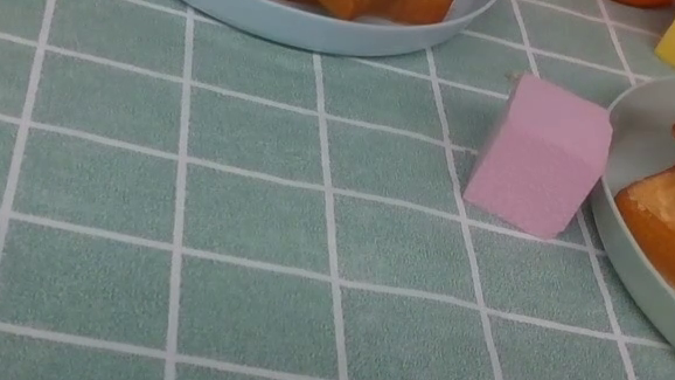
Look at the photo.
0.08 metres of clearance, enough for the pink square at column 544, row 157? yes
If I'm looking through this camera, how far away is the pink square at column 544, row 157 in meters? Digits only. 0.347
